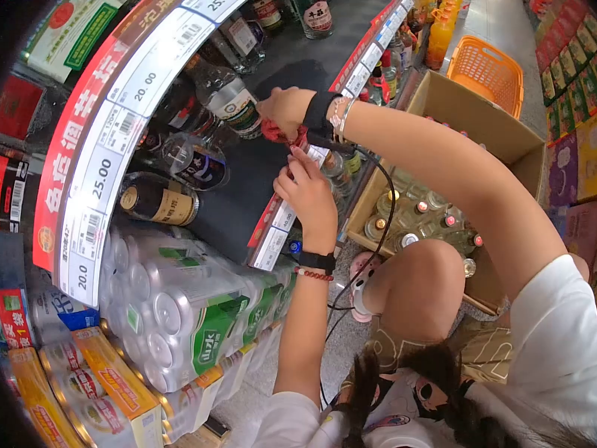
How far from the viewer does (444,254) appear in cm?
29.0

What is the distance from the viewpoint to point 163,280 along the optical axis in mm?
249

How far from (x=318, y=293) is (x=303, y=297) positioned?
0.024 m

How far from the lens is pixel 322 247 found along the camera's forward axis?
1.152ft

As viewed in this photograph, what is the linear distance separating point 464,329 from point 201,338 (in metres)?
0.590

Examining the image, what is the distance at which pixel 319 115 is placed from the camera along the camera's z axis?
0.231 metres

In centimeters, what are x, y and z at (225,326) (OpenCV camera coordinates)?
(-11.8, 15.9, 32.1)

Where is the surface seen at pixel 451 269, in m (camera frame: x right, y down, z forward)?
(0.224, 0.067, 0.279)

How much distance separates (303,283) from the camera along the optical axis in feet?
1.136

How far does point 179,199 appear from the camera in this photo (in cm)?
38.9

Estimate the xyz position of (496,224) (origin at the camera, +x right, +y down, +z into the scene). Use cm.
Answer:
(16.2, -0.1, 13.7)

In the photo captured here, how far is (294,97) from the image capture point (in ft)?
0.837

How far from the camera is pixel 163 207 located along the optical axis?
35.6 centimetres

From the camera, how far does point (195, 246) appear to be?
0.403 m
